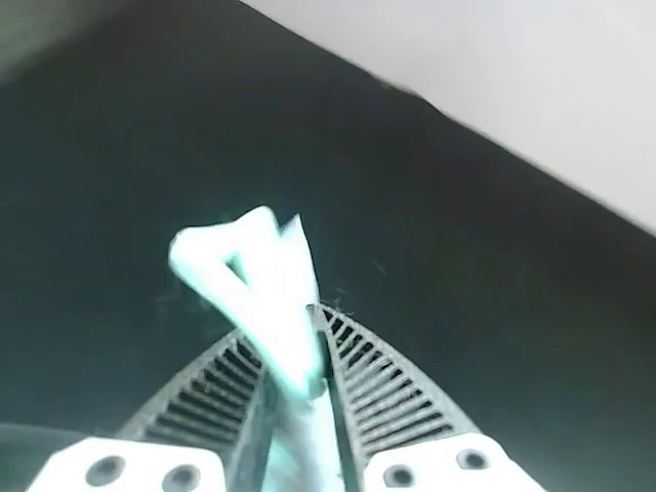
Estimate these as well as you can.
> Using depth, how far is the spot at pixel (x=157, y=474) from the spot at pixel (x=46, y=404) in centimetres? Roughly is fine.
37 centimetres.
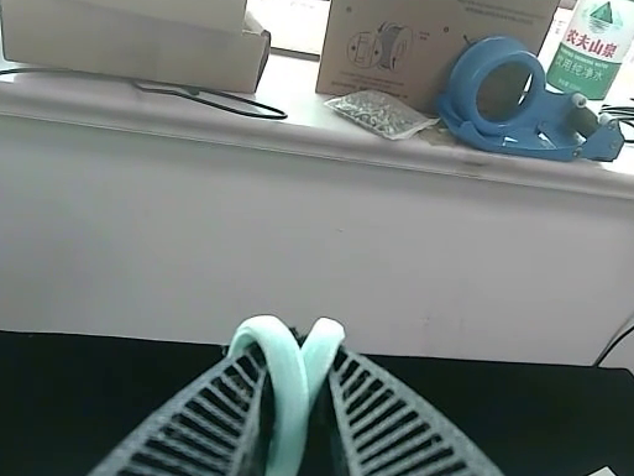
> Using depth, how far is the white wall located at (x=307, y=235) from the spot at pixel (x=43, y=102) in centimetres? Roughly is fine.
23 centimetres.
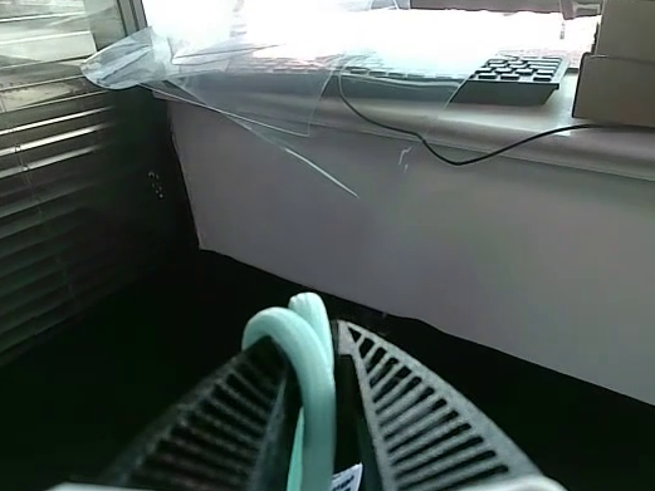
> Using depth, how far is the spot at pixel (x=343, y=276) from the spot at pixel (x=93, y=337) in centimetres? Roughly is fine.
34 centimetres.
